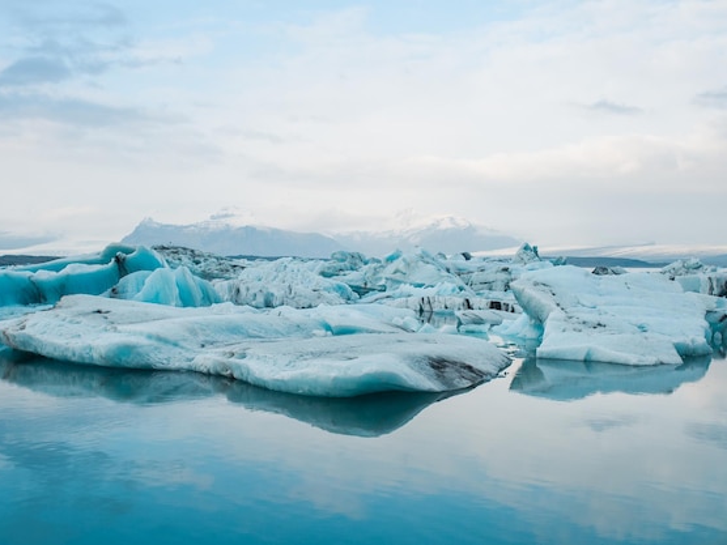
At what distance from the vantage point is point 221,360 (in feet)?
26.0

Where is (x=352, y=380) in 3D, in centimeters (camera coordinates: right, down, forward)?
(-11, 104, 674)

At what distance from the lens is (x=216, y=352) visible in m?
8.20

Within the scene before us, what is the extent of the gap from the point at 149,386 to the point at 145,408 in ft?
3.84

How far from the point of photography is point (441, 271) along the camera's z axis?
84.9ft

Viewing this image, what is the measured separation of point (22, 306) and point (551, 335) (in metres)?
12.1

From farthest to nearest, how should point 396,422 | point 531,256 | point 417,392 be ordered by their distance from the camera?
point 531,256 → point 417,392 → point 396,422

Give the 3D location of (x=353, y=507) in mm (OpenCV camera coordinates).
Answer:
(-55, 1327, 3980)

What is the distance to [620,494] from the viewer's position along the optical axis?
168 inches

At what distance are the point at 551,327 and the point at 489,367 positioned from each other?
248 centimetres

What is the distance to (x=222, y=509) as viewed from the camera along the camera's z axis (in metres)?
3.93

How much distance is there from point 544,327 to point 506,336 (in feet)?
6.46

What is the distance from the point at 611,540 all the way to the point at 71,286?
15398mm

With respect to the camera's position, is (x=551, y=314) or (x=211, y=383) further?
(x=551, y=314)

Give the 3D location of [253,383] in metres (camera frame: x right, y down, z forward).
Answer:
(-1.17, 1.18, 7.52)

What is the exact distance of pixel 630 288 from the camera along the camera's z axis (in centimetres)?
1311

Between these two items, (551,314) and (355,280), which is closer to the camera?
(551,314)

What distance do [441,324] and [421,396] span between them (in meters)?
9.28

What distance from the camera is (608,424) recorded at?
245 inches

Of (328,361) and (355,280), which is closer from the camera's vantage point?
(328,361)

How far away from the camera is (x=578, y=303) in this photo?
11922 mm

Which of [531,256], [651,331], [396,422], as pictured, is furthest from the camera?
[531,256]

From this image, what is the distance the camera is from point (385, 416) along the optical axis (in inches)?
247
